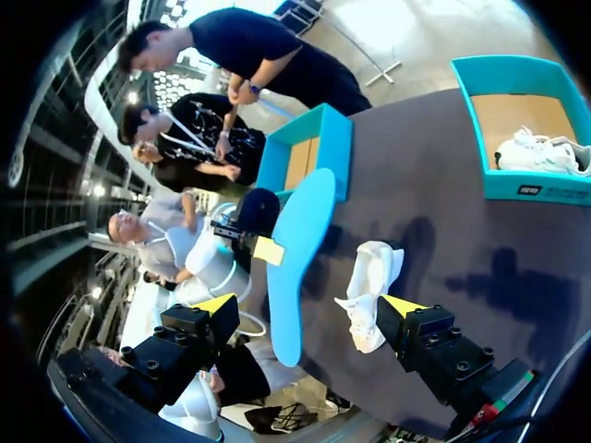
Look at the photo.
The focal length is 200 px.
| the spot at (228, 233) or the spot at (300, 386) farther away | The spot at (300, 386). |
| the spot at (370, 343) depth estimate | 0.384 m. |
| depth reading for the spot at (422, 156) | 0.420 m. |
